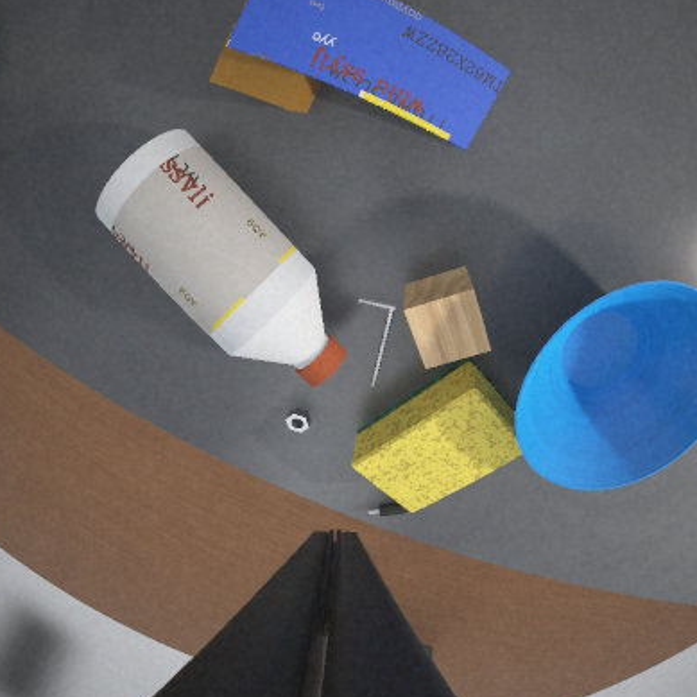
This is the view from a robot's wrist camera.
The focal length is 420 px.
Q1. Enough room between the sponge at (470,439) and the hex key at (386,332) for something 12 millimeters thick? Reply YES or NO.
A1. YES

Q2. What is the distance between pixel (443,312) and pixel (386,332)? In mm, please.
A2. 58

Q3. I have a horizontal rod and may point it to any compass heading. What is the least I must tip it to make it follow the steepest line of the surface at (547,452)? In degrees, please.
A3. 56

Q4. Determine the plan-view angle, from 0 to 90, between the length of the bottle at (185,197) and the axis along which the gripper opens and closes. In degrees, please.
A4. 49

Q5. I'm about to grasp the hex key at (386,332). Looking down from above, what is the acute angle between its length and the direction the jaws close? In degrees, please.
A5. 78

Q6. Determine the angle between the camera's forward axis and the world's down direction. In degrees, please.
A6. 31

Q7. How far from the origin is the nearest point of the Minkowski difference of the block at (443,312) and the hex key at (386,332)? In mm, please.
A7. 10

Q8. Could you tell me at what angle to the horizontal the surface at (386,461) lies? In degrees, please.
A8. 1

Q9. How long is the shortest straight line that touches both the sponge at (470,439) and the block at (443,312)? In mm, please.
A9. 22

